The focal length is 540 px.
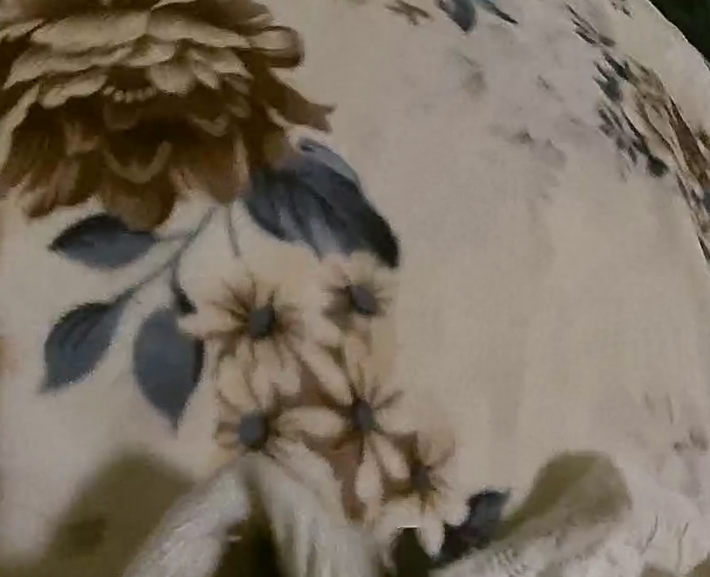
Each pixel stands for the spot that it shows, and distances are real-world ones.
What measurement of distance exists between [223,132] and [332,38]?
90 millimetres

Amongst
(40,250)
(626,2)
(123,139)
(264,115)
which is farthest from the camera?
(626,2)

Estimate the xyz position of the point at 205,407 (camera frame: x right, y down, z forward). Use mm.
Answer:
(-45, 35, 154)

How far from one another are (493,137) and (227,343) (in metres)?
0.175

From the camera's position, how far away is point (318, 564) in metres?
0.098

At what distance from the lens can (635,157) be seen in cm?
32.2

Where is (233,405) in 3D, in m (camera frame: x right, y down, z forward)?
(-0.037, 0.035, 0.158)

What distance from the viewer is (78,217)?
163 mm

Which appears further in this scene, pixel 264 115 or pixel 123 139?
pixel 264 115

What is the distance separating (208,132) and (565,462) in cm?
19.2

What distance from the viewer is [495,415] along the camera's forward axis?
19.3cm

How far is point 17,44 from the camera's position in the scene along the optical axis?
0.181m

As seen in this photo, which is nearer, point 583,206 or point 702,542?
point 702,542

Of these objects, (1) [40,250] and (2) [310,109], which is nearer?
(1) [40,250]

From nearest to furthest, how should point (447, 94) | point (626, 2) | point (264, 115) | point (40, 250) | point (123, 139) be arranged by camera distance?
point (40, 250), point (123, 139), point (264, 115), point (447, 94), point (626, 2)

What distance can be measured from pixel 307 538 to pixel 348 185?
14.3 centimetres

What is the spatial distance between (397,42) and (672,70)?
37.7 centimetres

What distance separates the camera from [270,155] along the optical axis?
7.97 inches

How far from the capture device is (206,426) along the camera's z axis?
152mm

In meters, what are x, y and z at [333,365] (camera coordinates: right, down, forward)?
(-0.007, 0.026, 0.176)

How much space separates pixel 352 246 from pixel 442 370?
0.056m

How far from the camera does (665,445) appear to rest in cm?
22.6

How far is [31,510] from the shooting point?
122 millimetres
